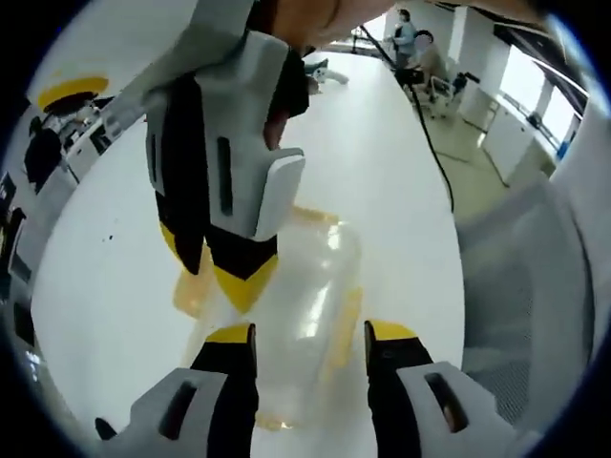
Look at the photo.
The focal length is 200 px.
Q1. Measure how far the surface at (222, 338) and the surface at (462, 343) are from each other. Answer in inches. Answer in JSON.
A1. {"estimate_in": 10.1}

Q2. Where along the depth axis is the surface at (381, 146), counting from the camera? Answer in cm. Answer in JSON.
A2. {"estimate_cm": 35.8}

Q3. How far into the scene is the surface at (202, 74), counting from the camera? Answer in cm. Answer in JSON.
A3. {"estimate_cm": 4.1}

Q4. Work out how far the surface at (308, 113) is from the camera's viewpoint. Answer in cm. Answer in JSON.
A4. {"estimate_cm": 43.7}

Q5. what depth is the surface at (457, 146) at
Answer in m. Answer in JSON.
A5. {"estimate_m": 1.918}

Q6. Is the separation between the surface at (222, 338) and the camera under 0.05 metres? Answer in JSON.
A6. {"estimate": false}

